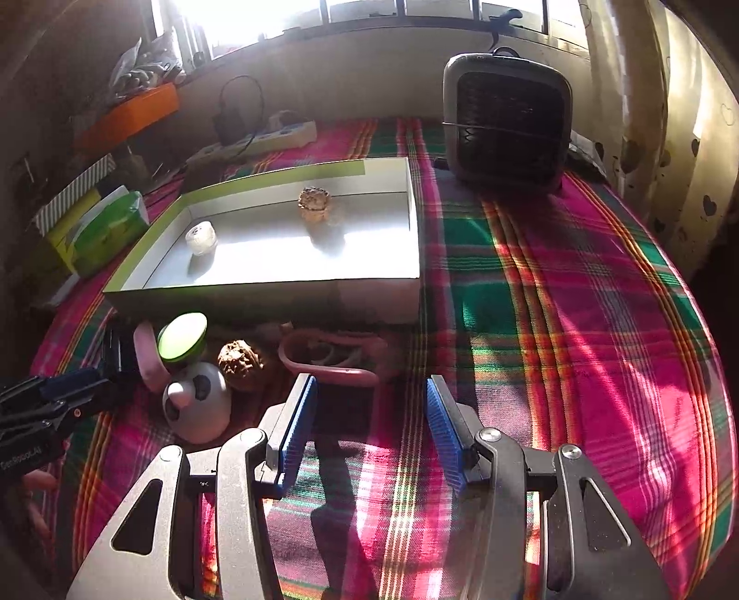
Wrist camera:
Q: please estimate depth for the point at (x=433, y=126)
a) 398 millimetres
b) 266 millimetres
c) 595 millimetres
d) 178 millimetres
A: a
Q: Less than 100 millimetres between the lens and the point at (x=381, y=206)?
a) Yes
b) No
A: b
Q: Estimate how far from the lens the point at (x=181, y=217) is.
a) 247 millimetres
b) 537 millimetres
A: a
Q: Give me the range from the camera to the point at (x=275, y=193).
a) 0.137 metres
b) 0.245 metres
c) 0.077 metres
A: b
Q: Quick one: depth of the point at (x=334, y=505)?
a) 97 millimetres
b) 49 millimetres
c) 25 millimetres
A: a
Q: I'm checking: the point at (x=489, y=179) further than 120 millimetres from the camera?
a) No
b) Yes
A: b
